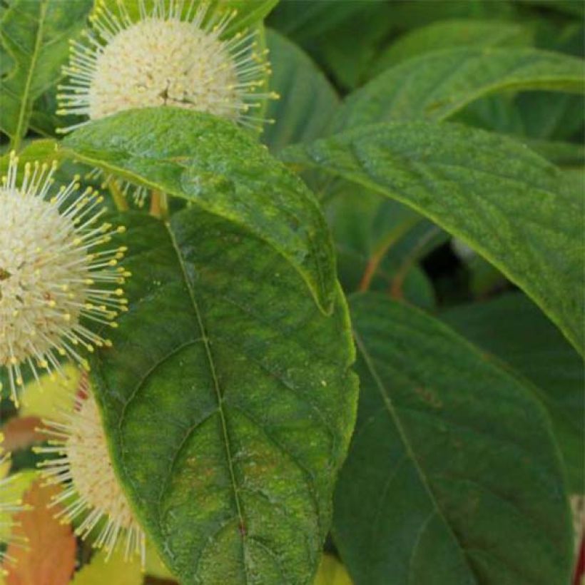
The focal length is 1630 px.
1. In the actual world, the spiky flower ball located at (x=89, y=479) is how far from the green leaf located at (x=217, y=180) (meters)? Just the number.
0.071
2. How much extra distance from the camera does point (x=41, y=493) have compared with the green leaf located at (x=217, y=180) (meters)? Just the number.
0.066
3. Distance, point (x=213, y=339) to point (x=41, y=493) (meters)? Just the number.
0.057
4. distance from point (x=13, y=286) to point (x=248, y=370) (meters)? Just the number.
0.040
